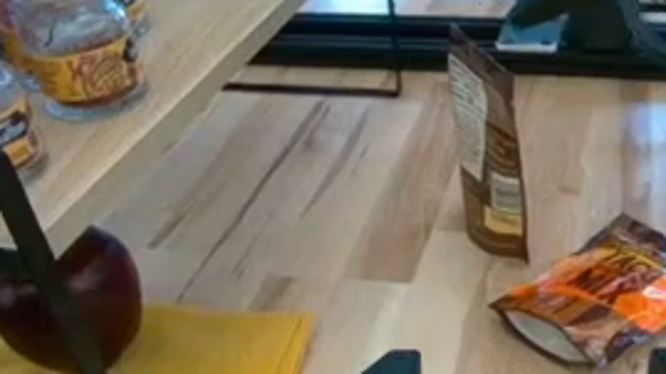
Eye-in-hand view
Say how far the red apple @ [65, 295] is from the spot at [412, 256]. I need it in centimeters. The spot at [412, 256] lies at a distance from the red apple @ [65, 295] of about 24 cm.
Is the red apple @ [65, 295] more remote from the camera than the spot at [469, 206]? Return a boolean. false
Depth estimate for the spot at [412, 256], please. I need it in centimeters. The spot at [412, 256] sits 48 cm from the camera.
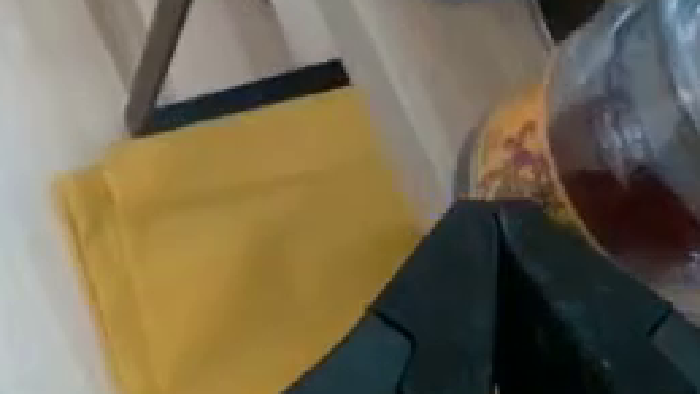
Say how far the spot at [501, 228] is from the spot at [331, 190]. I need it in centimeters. The spot at [331, 190] lies at a distance from the spot at [501, 228] of about 18 cm.
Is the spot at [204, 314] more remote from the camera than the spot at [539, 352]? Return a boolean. true
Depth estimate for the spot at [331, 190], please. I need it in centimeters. The spot at [331, 190] sits 28 cm from the camera.
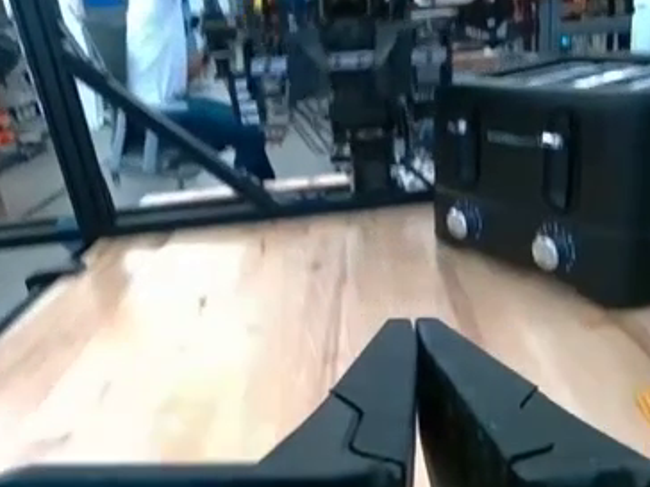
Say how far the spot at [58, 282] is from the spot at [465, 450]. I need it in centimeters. The spot at [465, 450] lies at a distance from the spot at [58, 282] of about 60 cm.
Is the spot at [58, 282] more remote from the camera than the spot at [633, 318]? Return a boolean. true
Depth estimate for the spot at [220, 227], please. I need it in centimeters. The spot at [220, 227] sits 69 cm from the camera.
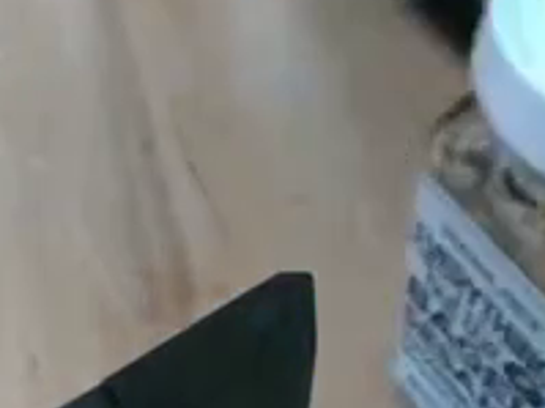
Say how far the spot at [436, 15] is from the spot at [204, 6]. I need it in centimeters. The spot at [204, 6] lies at a distance from the spot at [436, 15] of about 12 cm.
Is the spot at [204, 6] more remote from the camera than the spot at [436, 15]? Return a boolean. true
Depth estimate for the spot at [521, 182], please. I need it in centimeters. The spot at [521, 182] sits 12 cm from the camera.
